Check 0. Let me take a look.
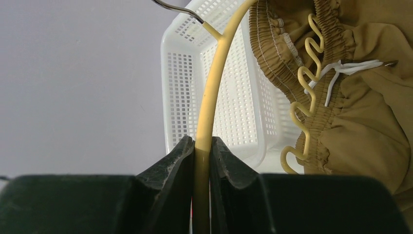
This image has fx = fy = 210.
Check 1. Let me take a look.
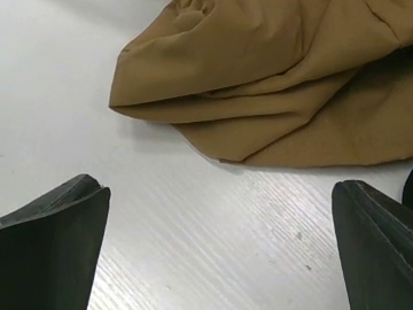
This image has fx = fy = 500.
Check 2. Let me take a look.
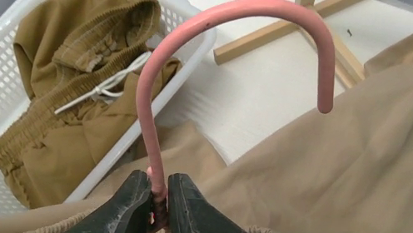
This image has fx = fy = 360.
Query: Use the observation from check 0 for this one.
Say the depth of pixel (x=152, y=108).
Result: about 0.592 m
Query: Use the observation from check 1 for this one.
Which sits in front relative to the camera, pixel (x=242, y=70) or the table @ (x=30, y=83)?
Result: pixel (x=242, y=70)
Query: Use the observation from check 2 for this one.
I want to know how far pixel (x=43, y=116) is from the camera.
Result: about 0.413 m
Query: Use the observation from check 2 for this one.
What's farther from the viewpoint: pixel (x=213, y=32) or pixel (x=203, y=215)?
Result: pixel (x=213, y=32)
